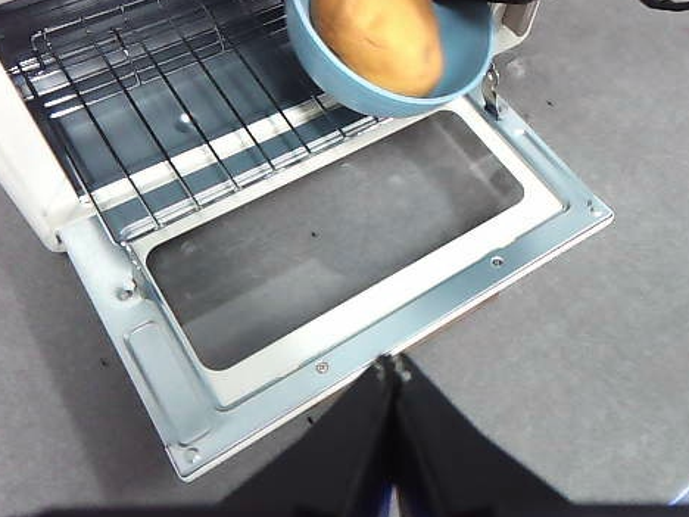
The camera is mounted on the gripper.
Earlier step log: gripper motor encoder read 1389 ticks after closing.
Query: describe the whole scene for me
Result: A small white toaster oven is on a grey surface with its windowed door lowered and its wire rack visible. A blue bowl with a smooth orange-tan object inside is at the top, over the edge of the rack and door. Dark, blurry gripper parts show at the bottom of the frame.
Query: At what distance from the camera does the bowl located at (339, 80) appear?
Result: Close to 37 cm.
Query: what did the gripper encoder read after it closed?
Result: It read 1389 ticks.
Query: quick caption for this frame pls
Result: A blue bowl holding a rounded orange-tan item sits above an open toaster oven with its wire rack showing.
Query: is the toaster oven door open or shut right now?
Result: It's open, folded down flat in front of the oven.
